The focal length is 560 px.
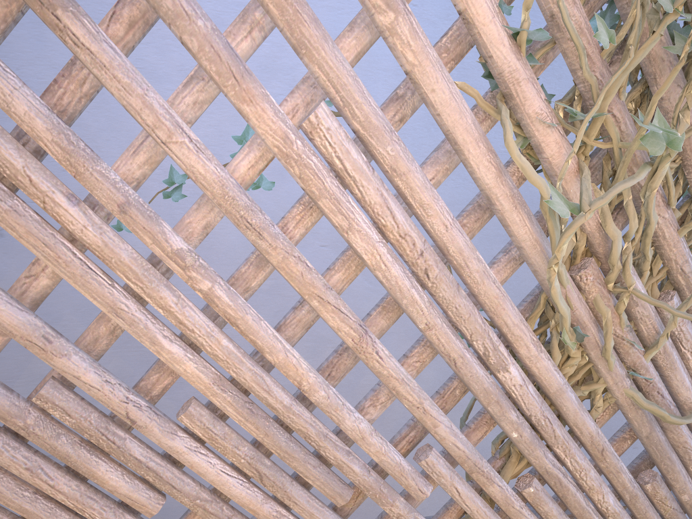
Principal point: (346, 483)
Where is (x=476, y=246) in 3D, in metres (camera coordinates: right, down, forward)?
(0.49, -0.88, 2.08)

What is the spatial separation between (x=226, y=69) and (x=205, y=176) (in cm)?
9

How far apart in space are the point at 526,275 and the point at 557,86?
0.61m

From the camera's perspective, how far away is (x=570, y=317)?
0.74 m

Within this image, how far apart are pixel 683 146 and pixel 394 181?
1.29 feet

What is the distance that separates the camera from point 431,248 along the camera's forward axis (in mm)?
647

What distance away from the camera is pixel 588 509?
0.89 m

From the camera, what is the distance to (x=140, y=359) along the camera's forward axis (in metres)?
2.00

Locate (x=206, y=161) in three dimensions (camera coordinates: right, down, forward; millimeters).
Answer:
(-135, -312, 539)

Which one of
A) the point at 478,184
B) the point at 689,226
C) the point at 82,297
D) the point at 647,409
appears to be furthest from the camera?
the point at 82,297

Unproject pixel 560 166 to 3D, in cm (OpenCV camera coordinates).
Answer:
(25, -37, 65)

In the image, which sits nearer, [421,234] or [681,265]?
[421,234]

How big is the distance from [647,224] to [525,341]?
0.20 m

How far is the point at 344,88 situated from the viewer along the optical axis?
55 cm

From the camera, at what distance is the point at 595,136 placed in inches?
26.4

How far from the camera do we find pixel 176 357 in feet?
1.97

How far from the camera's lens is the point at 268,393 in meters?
0.65

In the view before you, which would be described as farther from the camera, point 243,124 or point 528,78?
point 243,124

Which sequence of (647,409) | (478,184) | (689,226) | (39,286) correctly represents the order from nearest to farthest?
(39,286)
(478,184)
(689,226)
(647,409)

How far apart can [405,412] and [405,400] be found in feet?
5.28

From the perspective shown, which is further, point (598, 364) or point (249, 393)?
point (598, 364)

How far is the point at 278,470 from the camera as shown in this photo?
70cm

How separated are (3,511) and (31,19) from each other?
5.64 ft
